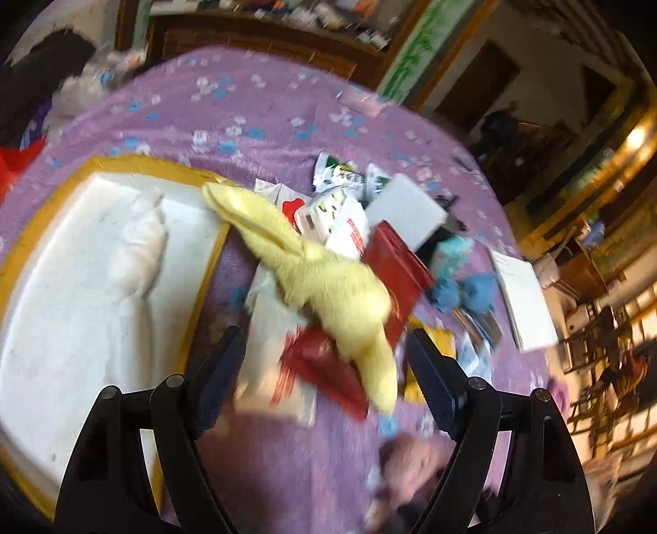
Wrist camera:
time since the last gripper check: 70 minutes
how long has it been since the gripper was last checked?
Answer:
70 minutes
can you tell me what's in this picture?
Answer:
a black two-fingered gripper is over a purple floral cloth with a heap of packets, a yellow cloth and other odds and ends, next to a white tray with a yellow rim, in a cluttered room.
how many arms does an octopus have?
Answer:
eight arms
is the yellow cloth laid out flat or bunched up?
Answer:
it's bunched up and twisted.
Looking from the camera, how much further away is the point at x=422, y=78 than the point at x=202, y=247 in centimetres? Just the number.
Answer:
78.2
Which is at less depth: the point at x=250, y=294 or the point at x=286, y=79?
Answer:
point at x=250, y=294
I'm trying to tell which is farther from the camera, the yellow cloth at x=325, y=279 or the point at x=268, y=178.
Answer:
point at x=268, y=178
